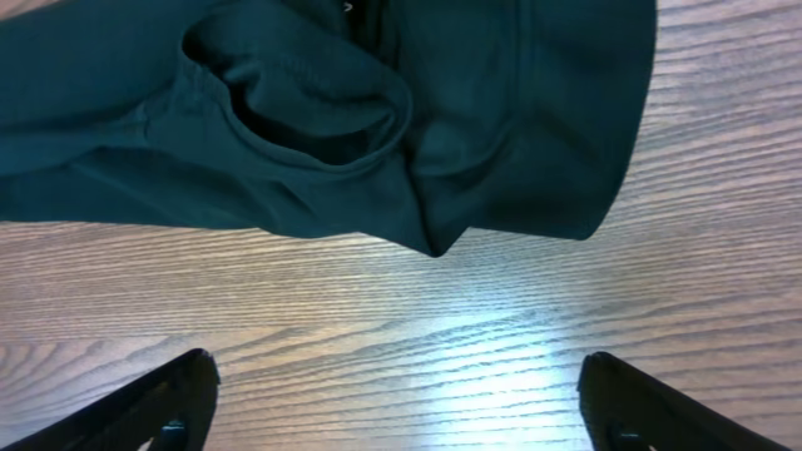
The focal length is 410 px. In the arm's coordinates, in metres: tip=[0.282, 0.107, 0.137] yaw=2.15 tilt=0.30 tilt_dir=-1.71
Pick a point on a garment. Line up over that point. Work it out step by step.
Garment: at (407, 120)
Going straight down, the gripper lands at: (456, 229)
Gap right in the picture ≈ -0.028 m
Gap up in the picture ≈ 0.060 m
Picture right, in the arm's axes = (cos(yaw), sin(yaw)) = (cos(2.15), sin(2.15)) = (-0.547, 0.837)
Picture up, in the arm's axes = (-sin(yaw), cos(yaw)) = (-0.837, -0.547)
Move = gap right × picture right + gap up × picture up = -0.028 × (-0.547, 0.837) + 0.060 × (-0.837, -0.547) = (-0.035, -0.056) m
New position = tip + move = (0.282, 0.107) + (-0.035, -0.056) = (0.247, 0.051) m
Distance to move = √((-0.035)² + (-0.056)²) = 0.066 m
Lined up to begin with (within 0.02 m)? 0.066 ≥ 0.02, so no
